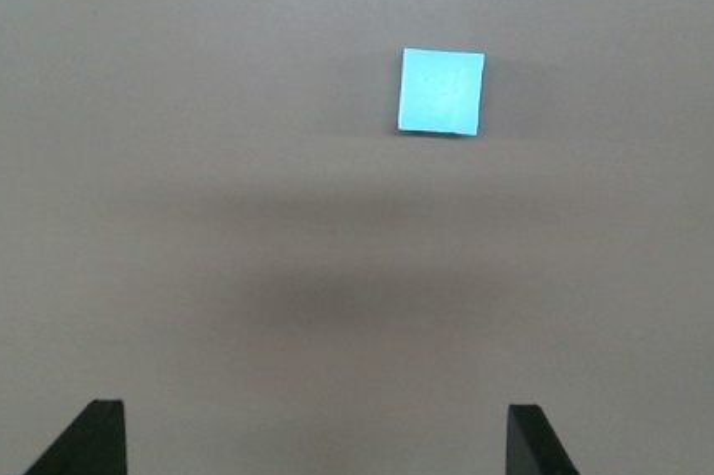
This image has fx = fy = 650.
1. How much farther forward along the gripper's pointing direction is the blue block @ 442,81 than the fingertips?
About 35.3 centimeters, forward only.
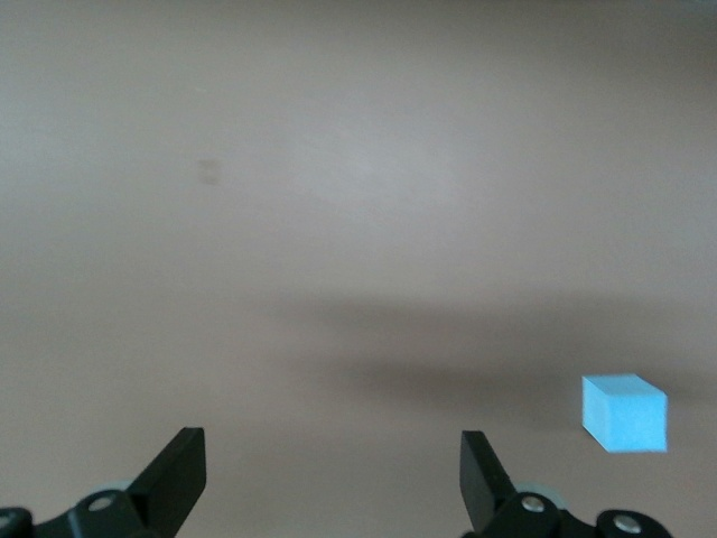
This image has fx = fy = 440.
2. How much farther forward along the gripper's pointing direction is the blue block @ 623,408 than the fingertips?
About 30.0 centimeters, forward only.
